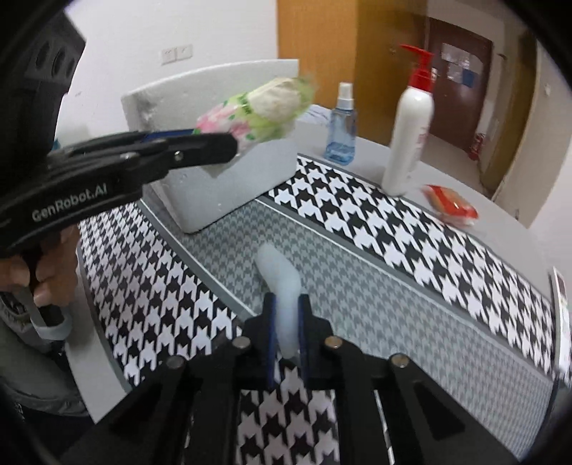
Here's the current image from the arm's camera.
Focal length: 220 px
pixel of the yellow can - Yellow can not visible.
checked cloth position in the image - column 393, row 250
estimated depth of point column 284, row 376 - 13.4 centimeters.
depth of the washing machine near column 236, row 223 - Not found.
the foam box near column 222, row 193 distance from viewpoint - 22.2 centimeters.
